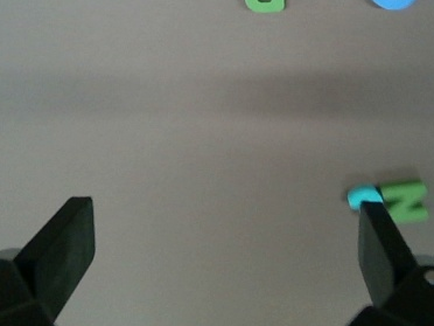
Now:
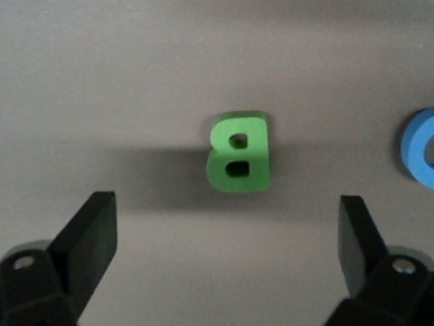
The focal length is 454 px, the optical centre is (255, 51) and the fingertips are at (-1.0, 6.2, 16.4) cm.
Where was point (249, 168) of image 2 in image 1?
out of view
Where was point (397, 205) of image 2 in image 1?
[364, 22]
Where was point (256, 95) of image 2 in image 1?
out of view
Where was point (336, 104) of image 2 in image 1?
out of view
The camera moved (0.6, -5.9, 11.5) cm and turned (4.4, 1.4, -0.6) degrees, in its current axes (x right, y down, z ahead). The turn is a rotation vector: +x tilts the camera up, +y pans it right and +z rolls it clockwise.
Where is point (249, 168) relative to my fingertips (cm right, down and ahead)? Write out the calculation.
In image 1: out of view, so can't triangulate
Estimated depth ≈ 18.2 cm
Right of the camera = (x - centre x) × depth / focal length = (249 - 255) × 18.2 / 454 = -0.2 cm
Down from the camera = (y - centre y) × depth / focal length = (168 - 51) × 18.2 / 454 = 4.7 cm
From the fingertips = (right, down, depth) - fingertips = (-0.2, 4.7, 18.2) - (-1.0, 6.2, 16.4) = (0.8, -1.5, 1.8) cm
Would closing now pinch that exact spot? no
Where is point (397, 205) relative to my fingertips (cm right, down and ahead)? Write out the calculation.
In image 1: (364, 22)
Lens distortion: small
Corrected for the turn = (364, 22) rotated by (-4.4, -1.4, 0.6) degrees = (352, 58)
Parallax in y = 58 - 205 = -147 px
Pixels from centre = 58 - 51 = 7 px
Depth = (focal length × move down - pixels from centre × move ahead) / parallax = (454 × (-5.9) - 7 × 11.5) / (-147) = (-2678.6 - 80.5) / (-147) = -2759.1 / (-147) = 18.8 cm
Right of the camera = (x - centre x) × depth / focal length = (397 - 255) × 18.8 / 454 = 5.9 cm
Down from the camera = (y - centre y) × depth / focal length = (205 - 51) × 18.8 / 454 = 6.4 cm
From the fingertips = (right, down, depth) - fingertips = (5.9, 6.4, 18.8) - (-1.0, 6.2, 16.4) = (6.9, 0.2, 2.4) cm
Would closing now pinch that exact spot? no
